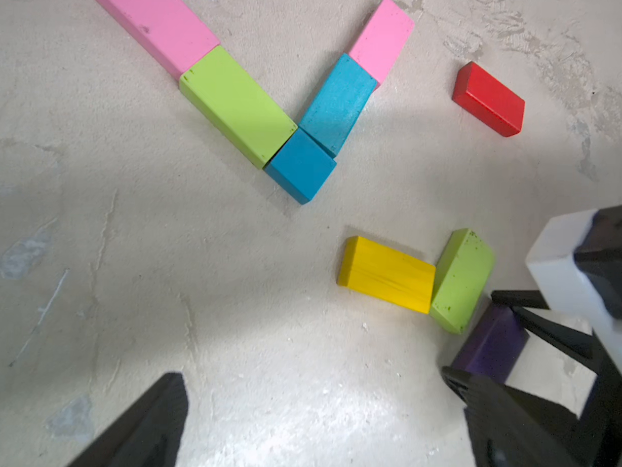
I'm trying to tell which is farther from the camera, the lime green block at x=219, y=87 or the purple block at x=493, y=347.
purple block
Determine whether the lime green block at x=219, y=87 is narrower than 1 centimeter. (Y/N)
N
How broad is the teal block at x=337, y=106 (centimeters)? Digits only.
2.8
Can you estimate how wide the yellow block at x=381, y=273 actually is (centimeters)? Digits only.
2.8
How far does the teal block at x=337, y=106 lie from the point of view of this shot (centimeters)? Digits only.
21.0
